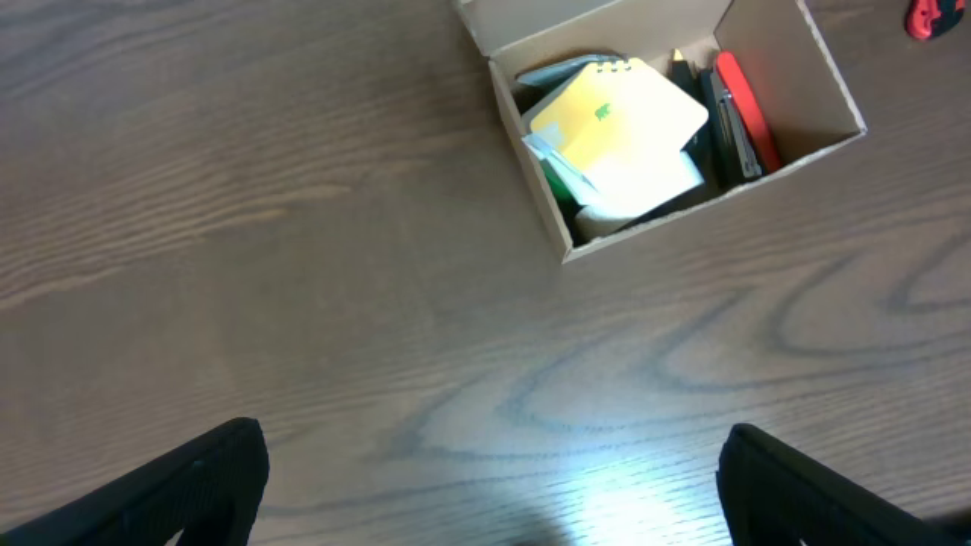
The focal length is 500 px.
the box at pixel (531, 32) lateral offset from jaws (mm) = 28 right
the box at pixel (531, 32) forward distance from tips along the tool axis (mm) = 280
